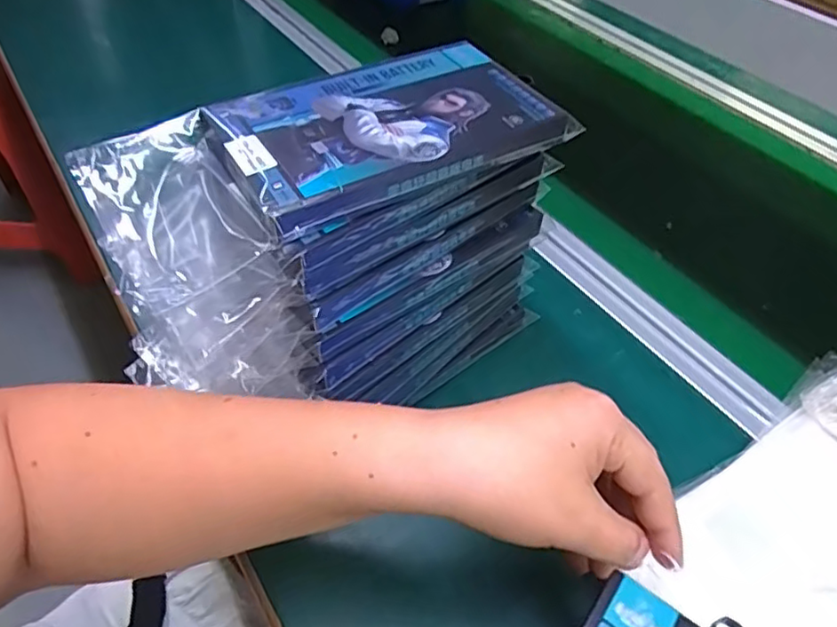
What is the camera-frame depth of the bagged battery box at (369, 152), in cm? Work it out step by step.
Edge pixels: (202, 109), (583, 131)
Real size across the view ≈ 19.6 cm
Size in pixels = sqrt((583 - 202)^2 + (131 - 109)^2) = 382 px
Focal length ≈ 620 px
Distance from the camera = focal length * real size / size in pixels = 620 * 19.6 / 382 = 31.8 cm
